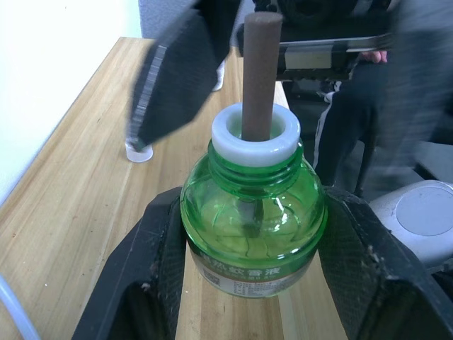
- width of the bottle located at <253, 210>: 0.040 m
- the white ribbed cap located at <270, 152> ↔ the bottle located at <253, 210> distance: 0.017 m
